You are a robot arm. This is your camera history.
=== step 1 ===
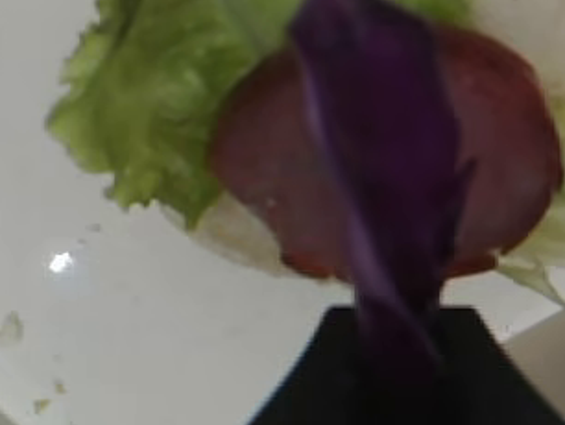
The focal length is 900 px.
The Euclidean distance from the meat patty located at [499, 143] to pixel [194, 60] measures 5.7 centimetres.
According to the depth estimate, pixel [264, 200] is 16.2 centimetres from the camera.
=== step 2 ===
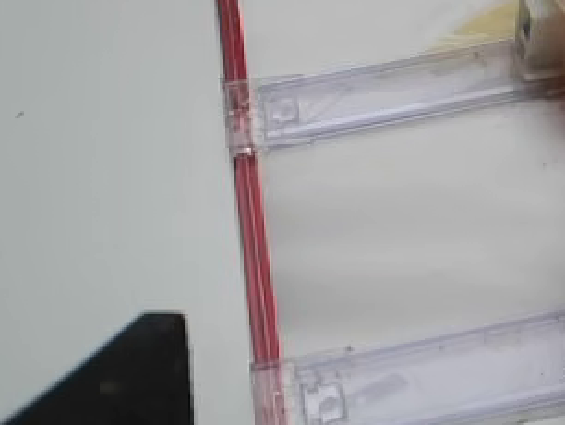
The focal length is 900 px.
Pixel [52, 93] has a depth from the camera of 43.5 centimetres.
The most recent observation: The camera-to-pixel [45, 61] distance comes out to 44.6 centimetres.
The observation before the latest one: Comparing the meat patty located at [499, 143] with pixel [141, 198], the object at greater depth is pixel [141, 198].
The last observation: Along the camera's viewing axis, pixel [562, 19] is 35.4 centimetres out.
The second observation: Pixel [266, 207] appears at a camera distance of 38.5 centimetres.
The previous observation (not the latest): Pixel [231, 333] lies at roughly 21.6 centimetres from the camera.
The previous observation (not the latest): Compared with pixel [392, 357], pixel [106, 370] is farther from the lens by 11.7 centimetres.
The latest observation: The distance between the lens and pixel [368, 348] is 34.5 centimetres.
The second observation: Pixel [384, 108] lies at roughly 39.9 centimetres from the camera.
